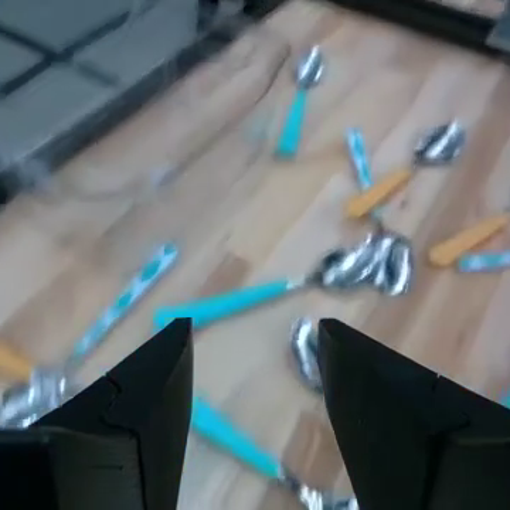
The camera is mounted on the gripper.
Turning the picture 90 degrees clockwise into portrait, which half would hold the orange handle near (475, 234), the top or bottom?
Bottom.
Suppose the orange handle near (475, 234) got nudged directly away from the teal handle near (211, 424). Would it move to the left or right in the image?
Right.
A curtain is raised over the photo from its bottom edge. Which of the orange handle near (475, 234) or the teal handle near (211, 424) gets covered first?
The teal handle.
